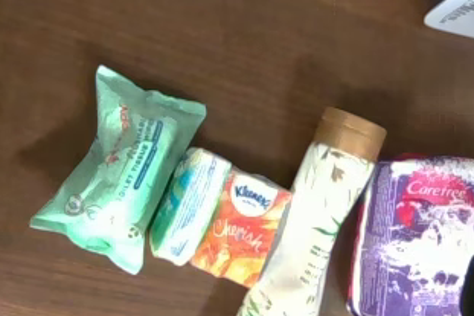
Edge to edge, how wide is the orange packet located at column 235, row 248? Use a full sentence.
The orange packet located at column 235, row 248 is roughly 4.5 cm across.
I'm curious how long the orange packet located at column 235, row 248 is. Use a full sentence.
The length of the orange packet located at column 235, row 248 is about 7.5 cm.
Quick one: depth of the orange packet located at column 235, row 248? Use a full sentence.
The orange packet located at column 235, row 248 appears at a camera distance of 34.7 cm.
